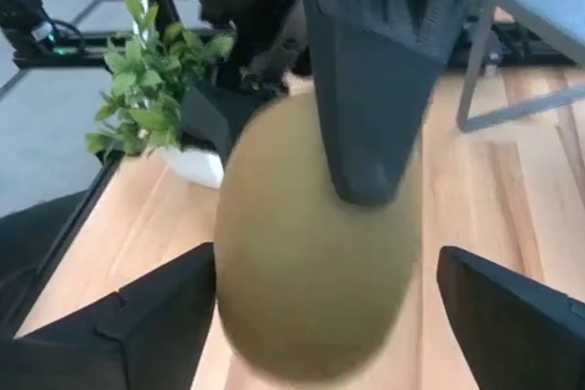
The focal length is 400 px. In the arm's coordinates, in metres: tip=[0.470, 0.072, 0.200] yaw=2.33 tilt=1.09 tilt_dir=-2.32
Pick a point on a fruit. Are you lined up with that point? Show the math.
Fruit: pixel (315, 249)
Where the gripper would land, going straight down: (338, 259)
Error right in the image ≈ -0.004 m
Error up in the image ≈ -0.013 m, after correcting for the viewing angle (in raw pixels, the point is above the landing spot)
Image right, in the arm's axes = (cos(yaw), sin(yaw)) = (cos(2.33), sin(2.33)) = (-0.688, 0.725)
Image up, in the arm's axes = (-sin(yaw), cos(yaw)) = (-0.725, -0.688)
Move = error right × image right + error up × image up = -0.004 × (-0.688, 0.725) + (-0.013) × (-0.725, -0.688) = (0.012, 0.006) m
New position = tip + move = (0.470, 0.072) + (0.012, 0.006) = (0.482, 0.078) m
Length of the move = √(0.012² + 0.006²) = 0.013 m
Lined up (within 0.02 m)? 0.013 < 0.02, so yes
